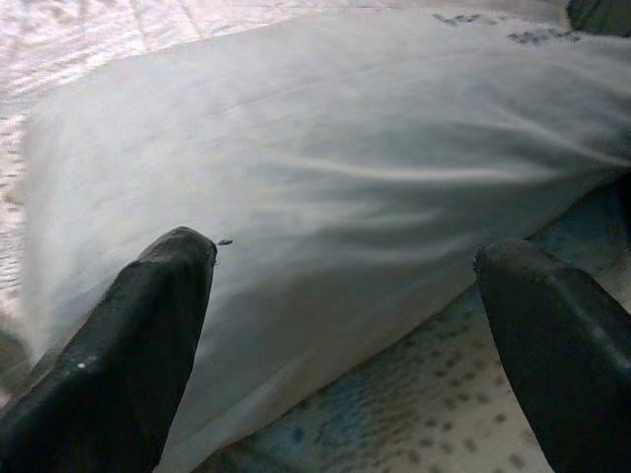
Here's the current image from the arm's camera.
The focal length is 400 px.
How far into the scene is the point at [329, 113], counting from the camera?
9.0 inches.
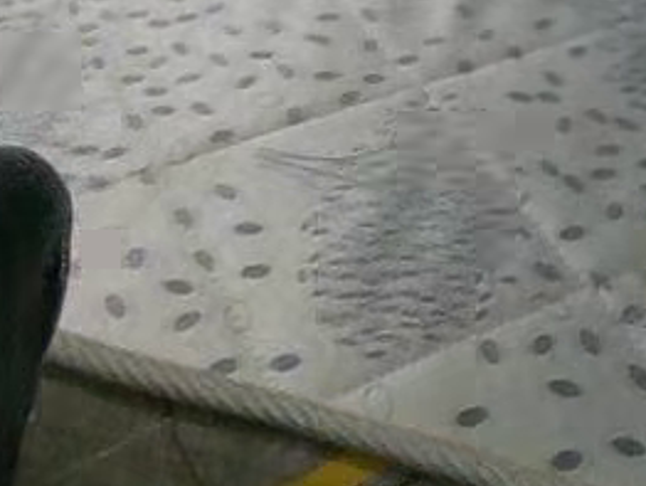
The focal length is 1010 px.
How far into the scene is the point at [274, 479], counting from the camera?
10.6 inches.
